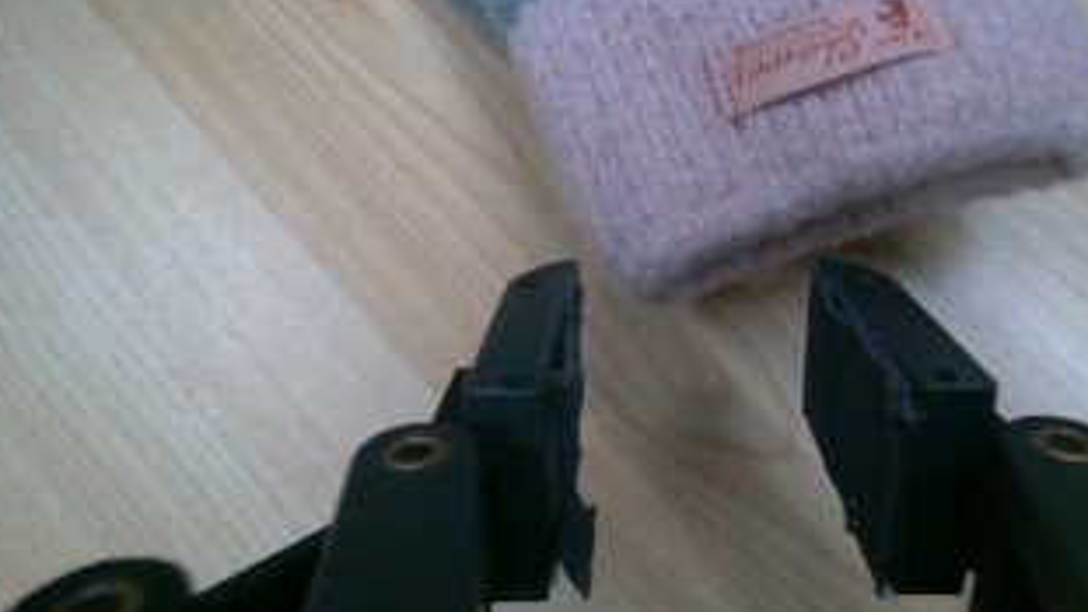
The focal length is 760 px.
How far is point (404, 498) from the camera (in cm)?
6.2
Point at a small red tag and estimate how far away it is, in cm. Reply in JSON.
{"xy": [865, 33], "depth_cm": 10.2}
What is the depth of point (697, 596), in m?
0.12
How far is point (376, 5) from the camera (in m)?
0.15
